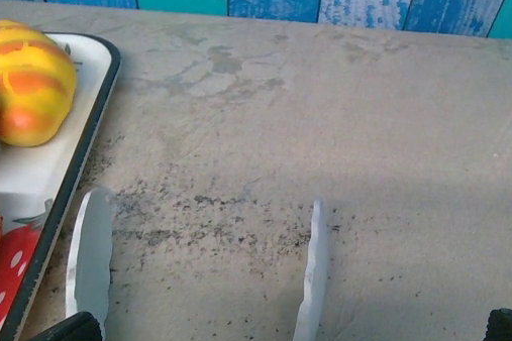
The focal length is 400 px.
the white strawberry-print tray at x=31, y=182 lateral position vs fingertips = left by 15.1 centimetres
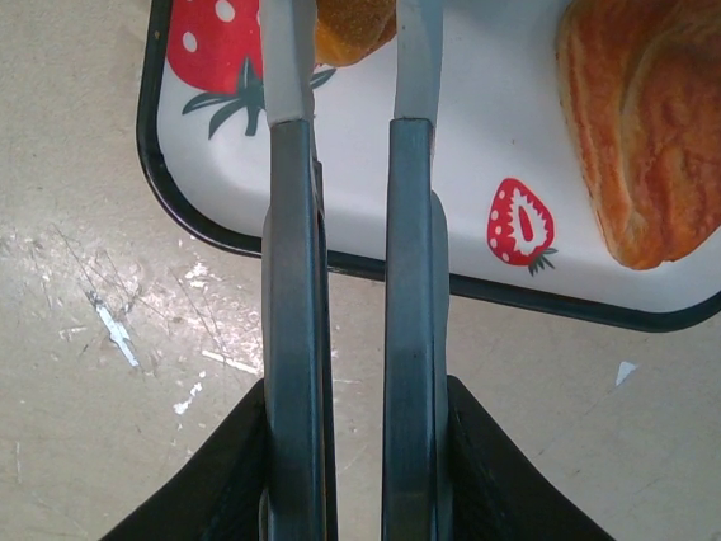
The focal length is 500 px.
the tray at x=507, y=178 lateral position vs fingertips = right by 6.3 centimetres
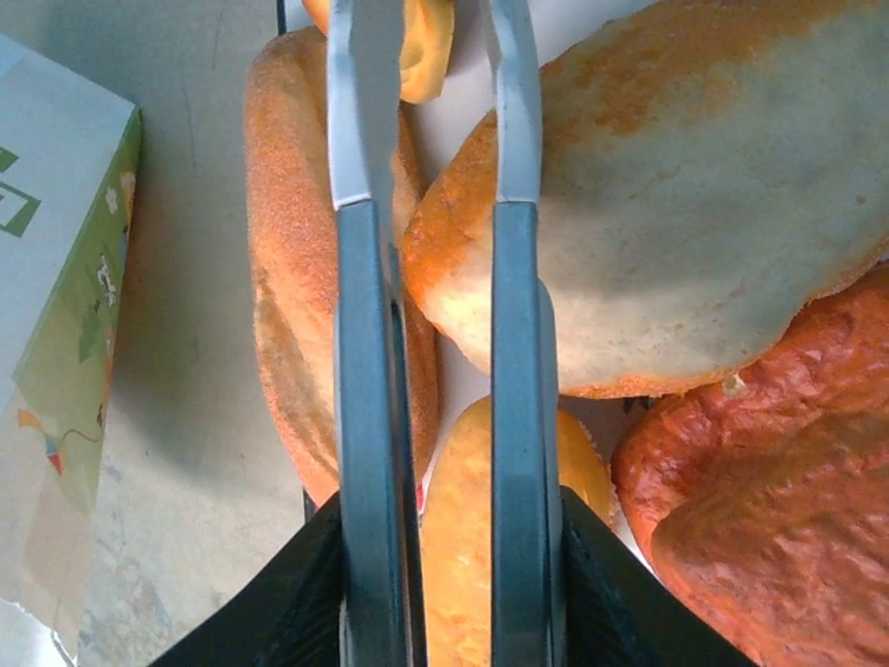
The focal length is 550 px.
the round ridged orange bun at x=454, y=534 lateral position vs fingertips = right by 0.1 centimetres
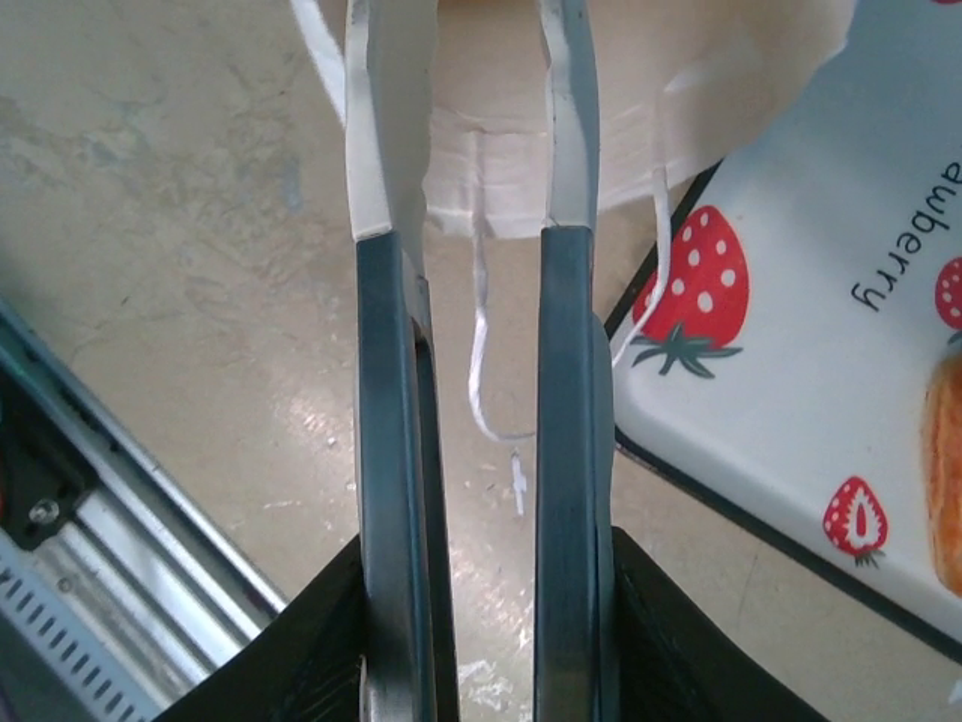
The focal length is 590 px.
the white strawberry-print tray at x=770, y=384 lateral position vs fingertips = right by 14.2 centimetres
